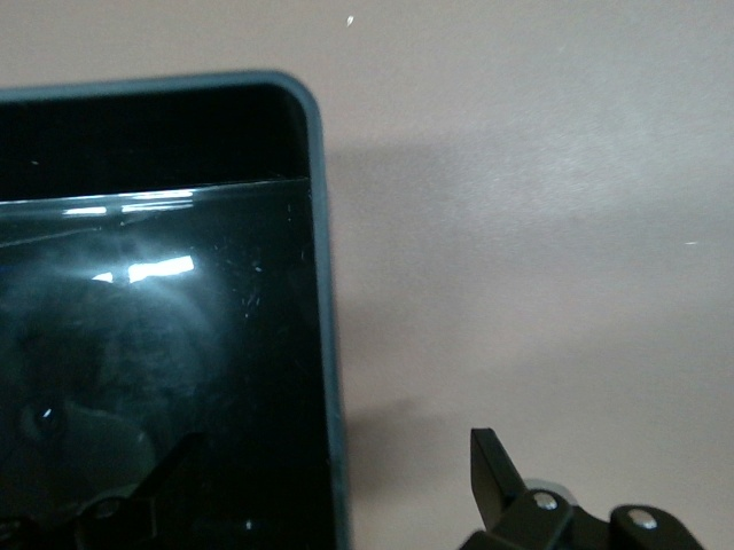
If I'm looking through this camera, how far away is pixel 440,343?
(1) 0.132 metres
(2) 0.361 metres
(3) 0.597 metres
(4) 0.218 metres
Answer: (4)
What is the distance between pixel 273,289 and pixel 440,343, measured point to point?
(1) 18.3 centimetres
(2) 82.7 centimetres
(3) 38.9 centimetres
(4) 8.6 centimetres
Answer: (4)
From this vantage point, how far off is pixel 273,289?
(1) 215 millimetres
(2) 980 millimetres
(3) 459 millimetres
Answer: (1)
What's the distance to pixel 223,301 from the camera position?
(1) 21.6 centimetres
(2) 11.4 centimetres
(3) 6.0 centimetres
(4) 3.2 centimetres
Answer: (1)
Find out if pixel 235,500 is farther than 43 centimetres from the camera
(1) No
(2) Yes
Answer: (1)
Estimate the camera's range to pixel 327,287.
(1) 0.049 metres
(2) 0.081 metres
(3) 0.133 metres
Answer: (3)
